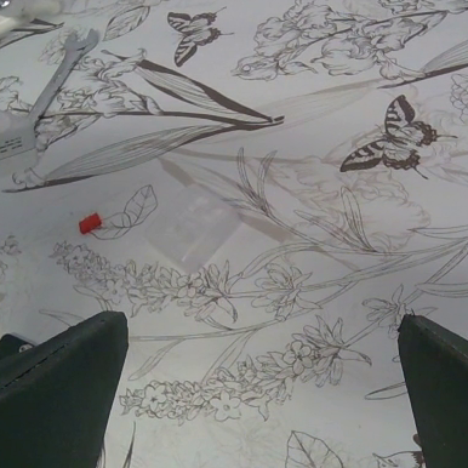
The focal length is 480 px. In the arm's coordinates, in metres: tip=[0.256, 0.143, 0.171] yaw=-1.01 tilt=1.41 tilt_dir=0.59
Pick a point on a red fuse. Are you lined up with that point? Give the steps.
Red fuse: pixel (91, 222)
Spot straight below the gripper: (320, 431)
Offset right in the image ≈ -0.185 m
Offset up in the image ≈ 0.179 m
Image right, in the arm's axes = (cos(yaw), sin(yaw)) = (cos(-1.01), sin(-1.01)) = (0.532, -0.847)
Image up, in the arm's axes = (-sin(yaw), cos(yaw)) = (0.847, 0.532)
Move = offset right * image right + offset up * image up = -0.185 * (0.532, -0.847) + 0.179 * (0.847, 0.532) = (0.053, 0.252) m
New position = tip + move = (0.256, 0.143) + (0.053, 0.252) = (0.309, 0.395) m
Distance to move = sqrt(0.053^2 + 0.252^2) = 0.258 m
Lined up (within 0.02 m)? 0.258 >= 0.02, so no
